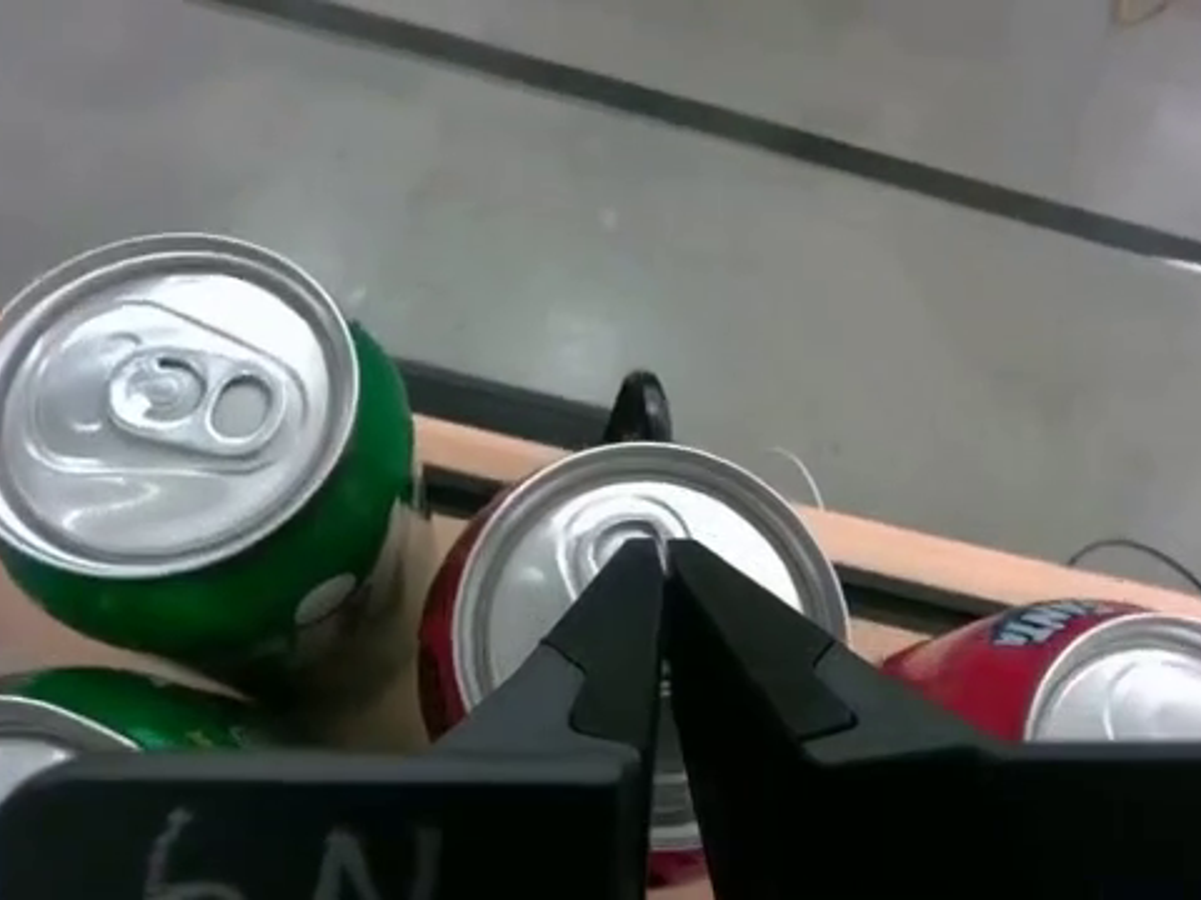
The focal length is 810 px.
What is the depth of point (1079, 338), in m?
1.360
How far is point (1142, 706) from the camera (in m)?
0.106
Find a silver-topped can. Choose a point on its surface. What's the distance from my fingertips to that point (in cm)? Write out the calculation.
Where the fingertips would meet: at (678, 584), depth ≈ 10.9 cm
Silver-topped can: at (183, 426), depth ≈ 11.0 cm
Ahead = object depth - fingertip depth = 11.0 - 10.9 = 0.1 cm
Right of the fingertips ≈ -6.7 cm
Down from the fingertips ≈ -2.1 cm
Distance = √(ahead² + right² + down²) = √(0.1² + (-6.7)² + (-2.1)²) = 7.0 cm
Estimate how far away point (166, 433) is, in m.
0.110
